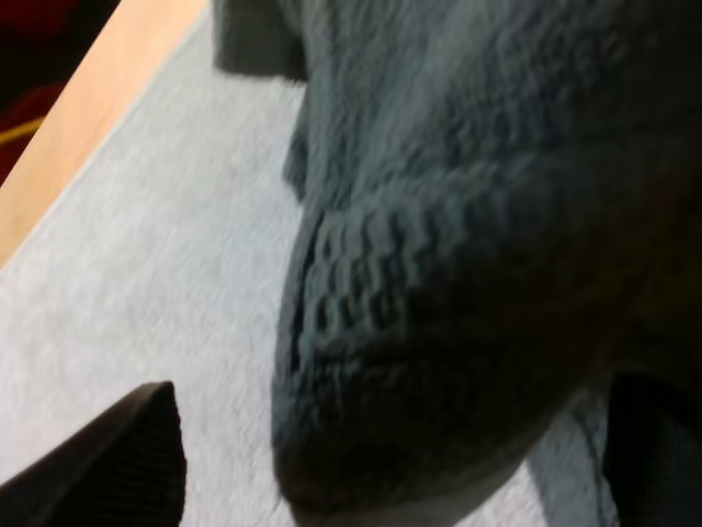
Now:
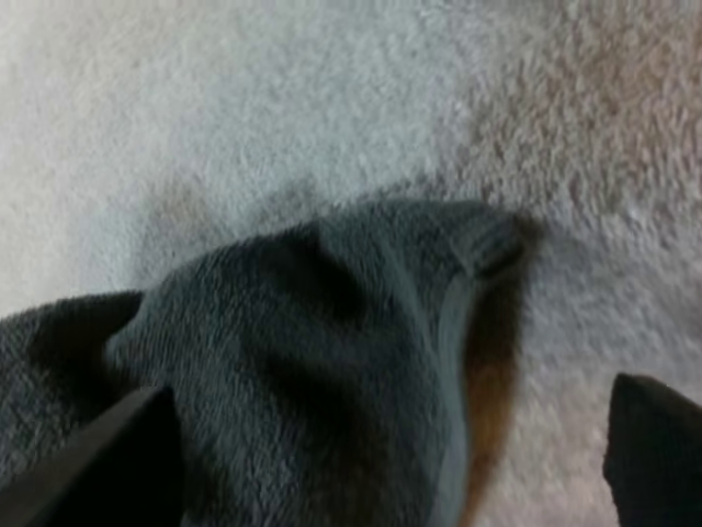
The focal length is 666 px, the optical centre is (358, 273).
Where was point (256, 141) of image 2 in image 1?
out of view
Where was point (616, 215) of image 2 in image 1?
out of view
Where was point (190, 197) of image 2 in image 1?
out of view
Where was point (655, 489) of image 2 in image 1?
on the gripper
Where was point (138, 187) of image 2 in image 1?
out of view
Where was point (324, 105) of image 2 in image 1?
out of view
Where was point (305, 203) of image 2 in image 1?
out of view
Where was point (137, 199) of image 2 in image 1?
out of view
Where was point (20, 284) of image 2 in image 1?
out of view
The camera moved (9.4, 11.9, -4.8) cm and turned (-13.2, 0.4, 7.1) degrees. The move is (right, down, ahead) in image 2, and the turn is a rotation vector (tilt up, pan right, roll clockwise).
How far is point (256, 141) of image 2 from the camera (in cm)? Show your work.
Match in image 1: out of view, so can't triangulate
Depth ≈ 24.2 cm
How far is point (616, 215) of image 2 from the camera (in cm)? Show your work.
Match in image 1: out of view, so can't triangulate
Depth ≈ 15.7 cm
